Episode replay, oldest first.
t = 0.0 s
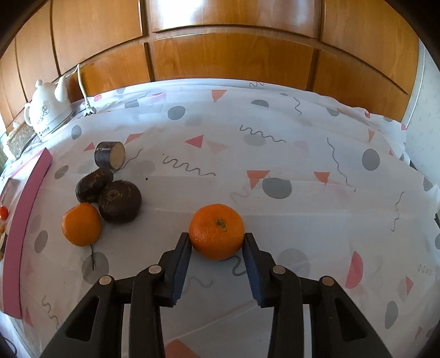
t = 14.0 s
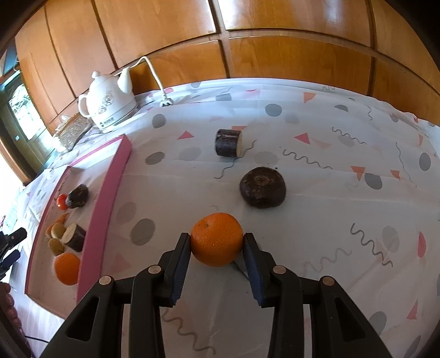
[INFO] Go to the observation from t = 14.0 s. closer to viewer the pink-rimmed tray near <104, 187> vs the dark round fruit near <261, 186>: the dark round fruit
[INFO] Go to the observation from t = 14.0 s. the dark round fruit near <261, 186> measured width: 4.4 centimeters
